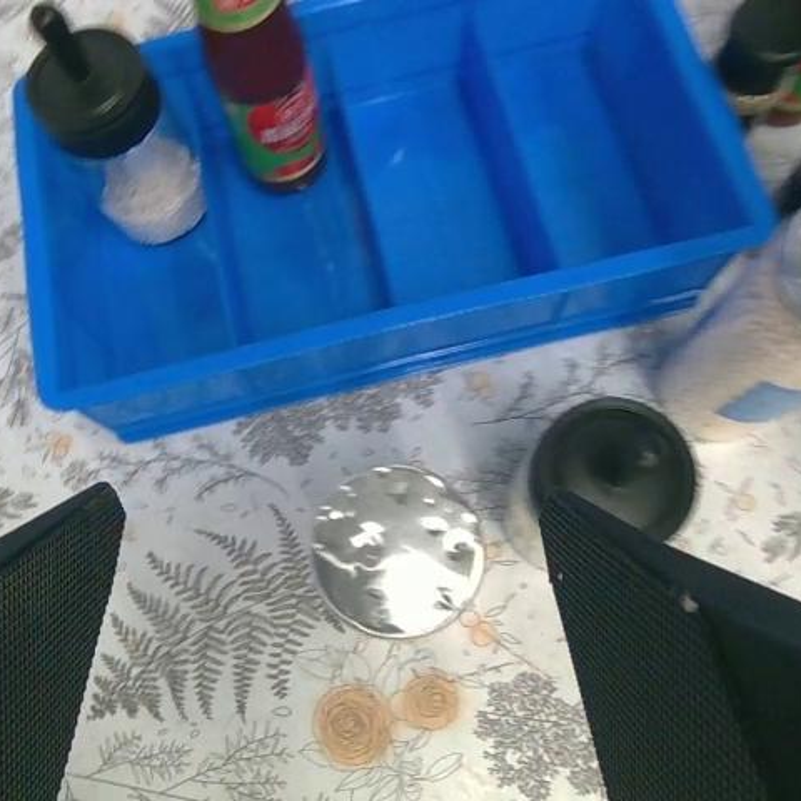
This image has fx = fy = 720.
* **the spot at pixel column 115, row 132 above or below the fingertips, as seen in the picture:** above
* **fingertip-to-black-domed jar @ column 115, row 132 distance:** 0.27 m
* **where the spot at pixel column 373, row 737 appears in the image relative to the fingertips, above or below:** below
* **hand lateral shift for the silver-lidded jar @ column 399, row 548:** 0.02 m right
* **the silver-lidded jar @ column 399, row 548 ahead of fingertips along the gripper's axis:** 0.03 m
